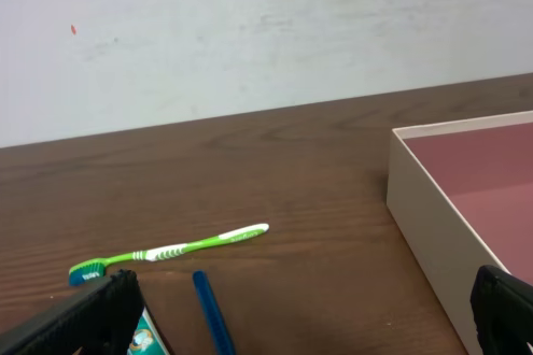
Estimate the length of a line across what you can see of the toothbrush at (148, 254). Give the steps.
True span: about 18.0 cm
Endpoints: (69, 276), (263, 223)
Span in pixels = sqrt((263 - 69)^2 + (276 - 223)^2) = 201 px
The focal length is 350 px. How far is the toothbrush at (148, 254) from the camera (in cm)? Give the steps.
Distance = focal length * true span / span in pixels = 350 * 18.0 / 201 = 31.3 cm
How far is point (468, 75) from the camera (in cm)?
65.5
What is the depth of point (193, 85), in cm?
57.4
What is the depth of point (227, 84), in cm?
58.3
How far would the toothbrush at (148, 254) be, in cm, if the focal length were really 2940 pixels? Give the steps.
Distance = focal length * true span / span in pixels = 2940 * 18.0 / 201 = 263.3 cm
